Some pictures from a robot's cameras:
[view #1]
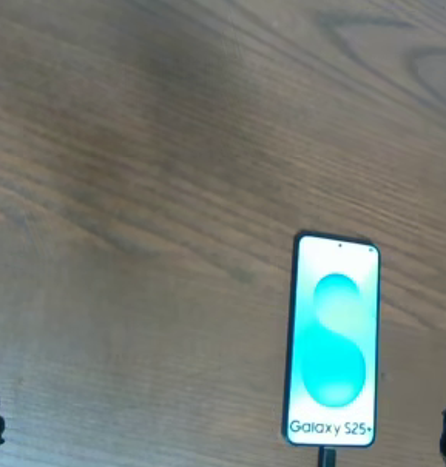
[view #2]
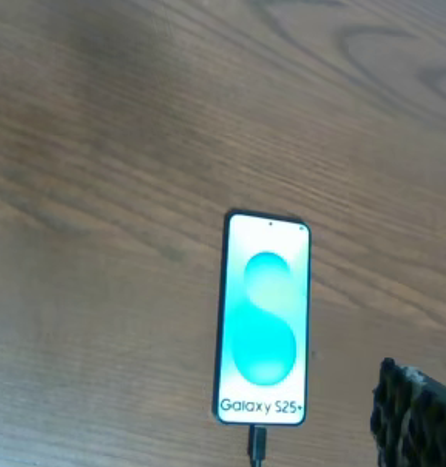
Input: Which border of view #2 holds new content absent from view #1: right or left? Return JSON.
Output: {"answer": "right"}
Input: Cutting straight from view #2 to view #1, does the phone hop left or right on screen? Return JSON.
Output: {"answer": "right"}
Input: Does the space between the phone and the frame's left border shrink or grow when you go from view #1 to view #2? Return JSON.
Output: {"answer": "shrink"}
